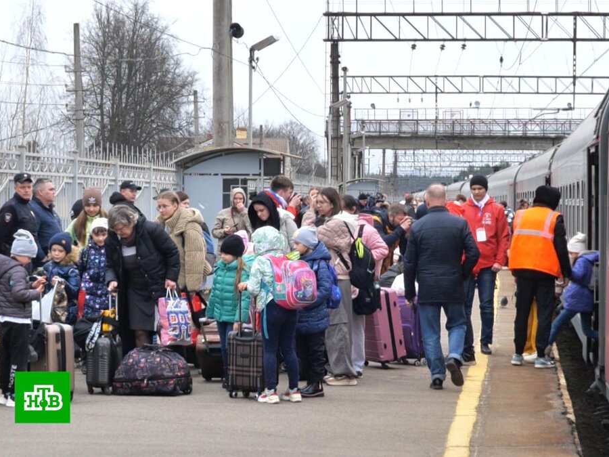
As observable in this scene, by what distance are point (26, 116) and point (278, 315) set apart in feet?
152

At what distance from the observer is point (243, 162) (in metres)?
19.7

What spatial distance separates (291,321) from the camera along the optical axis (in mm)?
9569

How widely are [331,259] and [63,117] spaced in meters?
47.9

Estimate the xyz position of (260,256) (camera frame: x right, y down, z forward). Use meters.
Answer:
(-0.33, 0.22, 9.43)

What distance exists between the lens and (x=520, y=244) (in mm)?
11713

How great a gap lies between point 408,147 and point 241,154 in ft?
148

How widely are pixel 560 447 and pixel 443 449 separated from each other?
77 centimetres

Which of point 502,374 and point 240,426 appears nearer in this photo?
point 240,426

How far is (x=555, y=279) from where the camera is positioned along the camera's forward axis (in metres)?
11.9

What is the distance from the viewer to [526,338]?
12.1m

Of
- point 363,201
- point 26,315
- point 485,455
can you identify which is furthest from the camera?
point 363,201

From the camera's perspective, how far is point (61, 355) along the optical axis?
9610 mm

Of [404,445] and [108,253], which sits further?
[108,253]

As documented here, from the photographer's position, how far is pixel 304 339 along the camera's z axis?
32.9ft

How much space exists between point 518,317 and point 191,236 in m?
3.27

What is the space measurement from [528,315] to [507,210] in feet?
51.7

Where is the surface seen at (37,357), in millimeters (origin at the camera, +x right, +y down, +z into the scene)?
(-1998, 963, 9348)

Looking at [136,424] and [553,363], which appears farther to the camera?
[553,363]

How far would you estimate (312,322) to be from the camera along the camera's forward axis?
9.81 meters

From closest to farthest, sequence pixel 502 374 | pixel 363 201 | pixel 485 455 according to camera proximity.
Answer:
1. pixel 485 455
2. pixel 502 374
3. pixel 363 201

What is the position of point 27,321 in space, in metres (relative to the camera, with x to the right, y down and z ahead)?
(-2.07, 0.70, 9.31)

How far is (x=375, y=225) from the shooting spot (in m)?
14.9
